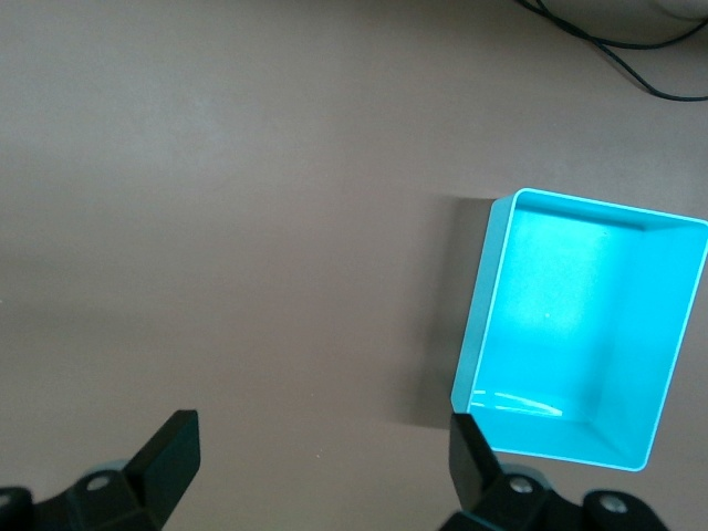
Does the camera see pixel (324, 166) from a shorter distance than pixel (482, 500)? Reply YES or NO.
NO.
Q: distance between pixel (378, 501) and pixel (324, 166)? Roughly is fine. Say it as you would aloud.
Five hundred one millimetres.
If I'm looking through this camera, how far away is pixel (378, 501)? Roughly is fine. Say it as you would aloud.
Six hundred forty-four millimetres.
what is distance of pixel (663, 263) to the camera
Roughly is fine. Say it as you would aloud.
Five hundred fifty-eight millimetres.
Length of the straight line joining pixel (299, 456) and pixel (482, 500)? Roughly is fine. Say it as you would aloud.
Five hundred eighty-seven millimetres.
How far into the scene is pixel (308, 347), counting from the camera? Roughly is fine. Say it as you would aloud.
Six hundred nine millimetres.
i need the depth for pixel (299, 456)
Roughly is fine. Say it as you would aloud.
Six hundred thirty-one millimetres.
Please estimate how far pixel (559, 298) lies from pixel (308, 347). Roughly is fine. Say it as you would aloud.
Three hundred sixty-five millimetres.
